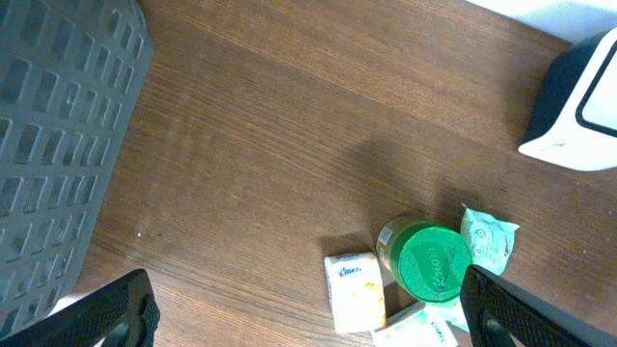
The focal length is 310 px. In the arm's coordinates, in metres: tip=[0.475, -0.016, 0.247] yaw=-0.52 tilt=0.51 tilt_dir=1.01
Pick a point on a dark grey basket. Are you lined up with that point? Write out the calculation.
Dark grey basket: pixel (75, 42)
Spot straight below the gripper: (301, 217)
Gap right in the image ≈ -0.160 m
Gap up in the image ≈ 0.131 m
Image right, in the arm's axes = (cos(yaw), sin(yaw)) = (cos(-0.52), sin(-0.52)) = (0.868, -0.497)
Image up, in the arm's axes = (-sin(yaw), cos(yaw)) = (0.497, 0.868)
Move = gap right · image right + gap up · image up = -0.160 · (0.868, -0.497) + 0.131 · (0.497, 0.868) = (-0.074, 0.193) m
Target = tip + move = (0.475, -0.016) + (-0.074, 0.193) = (0.401, 0.177) m
Length of the move = √((-0.074)² + 0.193²) = 0.207 m
Lined up (within 0.02 m)? 0.207 ≥ 0.02, so no
